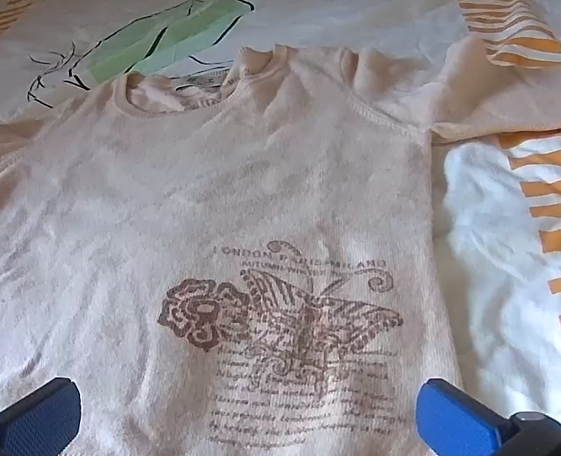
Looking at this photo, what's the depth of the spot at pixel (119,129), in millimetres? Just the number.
459
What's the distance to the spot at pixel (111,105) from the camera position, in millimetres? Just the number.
505
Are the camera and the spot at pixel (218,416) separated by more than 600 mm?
no
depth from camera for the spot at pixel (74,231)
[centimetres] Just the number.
35.1
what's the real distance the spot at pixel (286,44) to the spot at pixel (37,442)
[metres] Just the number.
0.510
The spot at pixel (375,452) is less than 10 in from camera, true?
yes
